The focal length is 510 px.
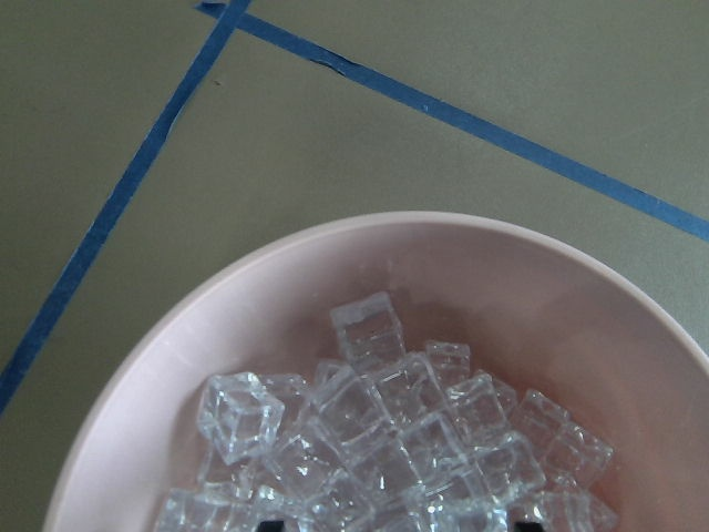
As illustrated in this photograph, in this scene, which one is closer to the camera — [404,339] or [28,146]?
[404,339]

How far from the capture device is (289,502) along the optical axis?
184 mm

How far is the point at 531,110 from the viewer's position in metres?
0.268

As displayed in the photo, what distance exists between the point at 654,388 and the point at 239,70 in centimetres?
23.3

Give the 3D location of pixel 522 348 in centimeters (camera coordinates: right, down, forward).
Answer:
(6.5, 3.3, 19.9)

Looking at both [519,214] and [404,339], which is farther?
[519,214]

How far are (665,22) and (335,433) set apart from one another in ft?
0.926

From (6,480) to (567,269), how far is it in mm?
247

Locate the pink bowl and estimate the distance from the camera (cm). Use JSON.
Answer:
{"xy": [532, 287], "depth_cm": 17.1}

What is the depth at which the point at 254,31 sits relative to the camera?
0.270 metres

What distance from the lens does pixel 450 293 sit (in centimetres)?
18.9

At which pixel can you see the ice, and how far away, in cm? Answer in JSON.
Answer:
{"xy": [377, 443], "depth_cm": 19.0}

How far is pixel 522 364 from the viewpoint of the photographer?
8.03 inches

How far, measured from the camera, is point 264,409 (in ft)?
0.624

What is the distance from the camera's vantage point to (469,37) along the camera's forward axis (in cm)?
27.5

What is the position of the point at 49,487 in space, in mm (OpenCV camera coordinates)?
(-135, 98, 224)

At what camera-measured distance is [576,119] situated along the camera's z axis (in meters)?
0.269

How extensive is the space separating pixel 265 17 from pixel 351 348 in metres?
0.184

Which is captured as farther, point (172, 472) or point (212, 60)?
point (212, 60)
